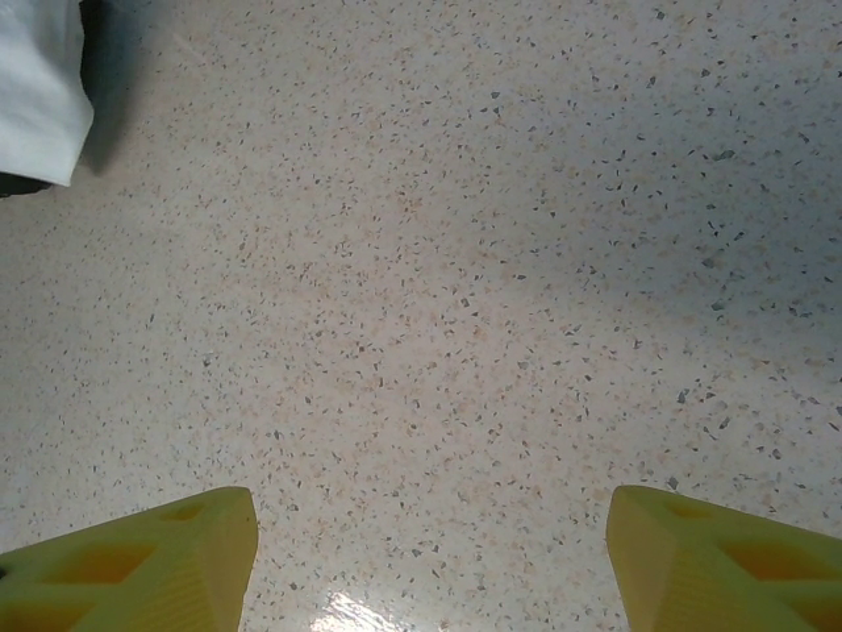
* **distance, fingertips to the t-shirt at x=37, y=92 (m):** 0.398
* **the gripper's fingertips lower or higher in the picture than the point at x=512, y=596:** higher
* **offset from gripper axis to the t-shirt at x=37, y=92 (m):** left 0.257; up 0.059
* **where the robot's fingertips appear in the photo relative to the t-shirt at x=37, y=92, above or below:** below
